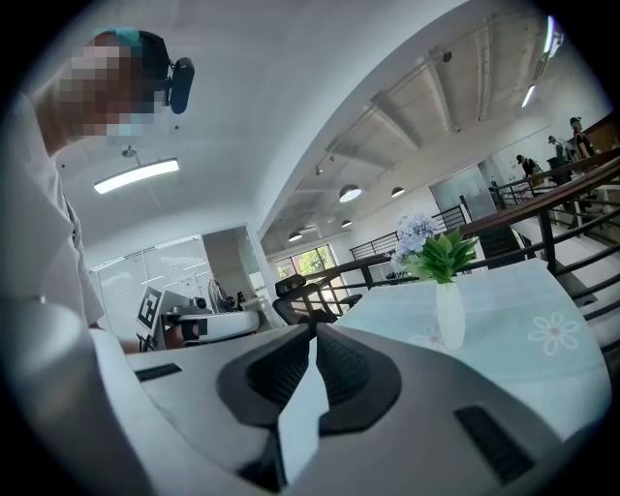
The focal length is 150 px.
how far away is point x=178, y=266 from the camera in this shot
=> Roughly 6.6 feet.
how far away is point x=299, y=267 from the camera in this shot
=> Roughly 18.3 feet.
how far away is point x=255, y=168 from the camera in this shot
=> Roughly 7.9 feet.
